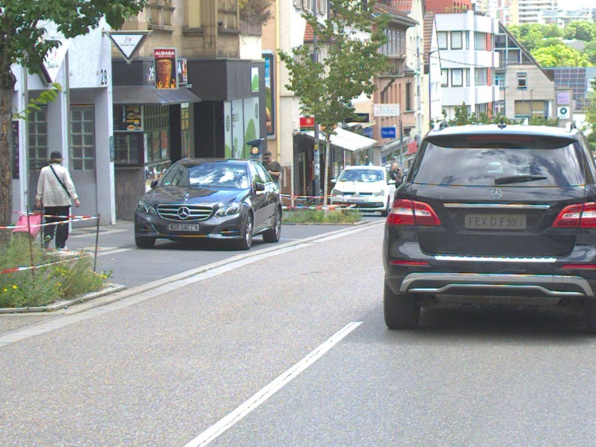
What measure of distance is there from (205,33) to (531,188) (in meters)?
30.7

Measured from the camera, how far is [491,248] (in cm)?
1388

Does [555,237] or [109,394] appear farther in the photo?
[555,237]

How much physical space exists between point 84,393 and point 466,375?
264cm

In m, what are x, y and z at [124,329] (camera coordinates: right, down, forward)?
(-1.54, 0.94, 16.03)

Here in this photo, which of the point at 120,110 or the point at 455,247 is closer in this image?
the point at 455,247

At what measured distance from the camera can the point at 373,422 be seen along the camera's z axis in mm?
10355

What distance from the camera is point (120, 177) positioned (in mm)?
36934

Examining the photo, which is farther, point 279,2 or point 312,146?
point 312,146

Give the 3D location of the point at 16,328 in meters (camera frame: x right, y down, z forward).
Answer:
(-2.53, 0.94, 16.22)

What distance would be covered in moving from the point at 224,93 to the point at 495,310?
30.3 meters

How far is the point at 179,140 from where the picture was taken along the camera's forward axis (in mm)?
41241

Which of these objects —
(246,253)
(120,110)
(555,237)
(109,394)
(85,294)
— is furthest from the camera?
(120,110)

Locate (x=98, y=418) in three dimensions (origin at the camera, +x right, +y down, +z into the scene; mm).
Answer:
(-1153, 1122, 10448)

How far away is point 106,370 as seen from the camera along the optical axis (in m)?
12.9

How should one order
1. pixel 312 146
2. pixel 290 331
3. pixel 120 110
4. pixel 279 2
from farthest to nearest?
pixel 312 146 → pixel 279 2 → pixel 120 110 → pixel 290 331

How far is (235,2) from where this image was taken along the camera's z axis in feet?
147

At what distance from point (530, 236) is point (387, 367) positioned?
187 centimetres

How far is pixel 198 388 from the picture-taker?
12.0 m

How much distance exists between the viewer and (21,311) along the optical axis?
17306 millimetres

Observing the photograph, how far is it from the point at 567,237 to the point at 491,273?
66cm

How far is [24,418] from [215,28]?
34.1 metres

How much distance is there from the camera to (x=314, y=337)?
48.8 feet
